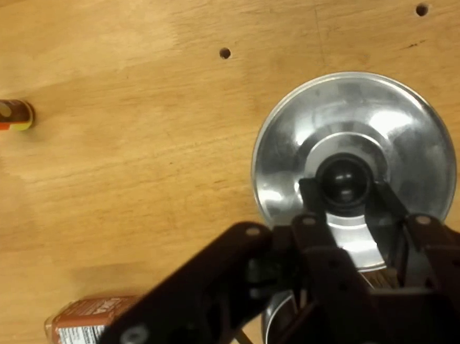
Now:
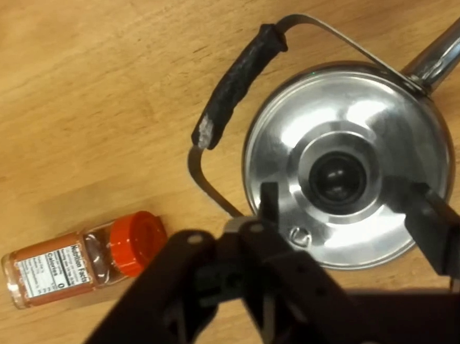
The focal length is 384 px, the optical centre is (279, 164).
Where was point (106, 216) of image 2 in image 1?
[127, 289]
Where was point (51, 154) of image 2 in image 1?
[86, 234]
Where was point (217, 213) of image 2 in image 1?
hidden
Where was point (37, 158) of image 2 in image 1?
[74, 235]
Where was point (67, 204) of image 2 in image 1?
[95, 275]
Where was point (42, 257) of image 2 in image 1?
[79, 329]
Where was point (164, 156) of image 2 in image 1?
[180, 254]
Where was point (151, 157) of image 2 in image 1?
[170, 253]
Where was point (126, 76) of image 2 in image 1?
[156, 188]
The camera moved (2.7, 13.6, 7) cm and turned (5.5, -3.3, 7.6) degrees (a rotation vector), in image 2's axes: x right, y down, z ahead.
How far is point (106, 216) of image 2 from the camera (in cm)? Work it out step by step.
Same point in image 1: (127, 289)
Lens distortion: small
Without the rotation = (127, 289) rotated by (-5.5, 3.3, -7.6) degrees = (167, 346)
Parallax in y = 346 - 216 = 130 px
Pixels from centre = 346 - 164 = 182 px
Depth = (focal length * move down - pixels from centre * move ahead) / parallax = (384 * 13.6 - 182 * 7) / 130 = (5222.4 - 1274) / 130 = 3948.4 / 130 = 30.4 cm
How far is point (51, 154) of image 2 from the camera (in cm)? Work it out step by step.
Same point in image 1: (86, 234)
Lens distortion: small
Without the rotation = (86, 234) rotated by (-5.5, 3.3, -7.6) degrees = (122, 294)
Parallax in y = 294 - 154 = 140 px
Pixels from centre = 294 - 164 = 130 px
Depth = (focal length * move down - pixels from centre * move ahead) / parallax = (384 * 13.6 - 130 * 7) / 140 = (5222.4 - 910) / 140 = 4312.4 / 140 = 30.8 cm
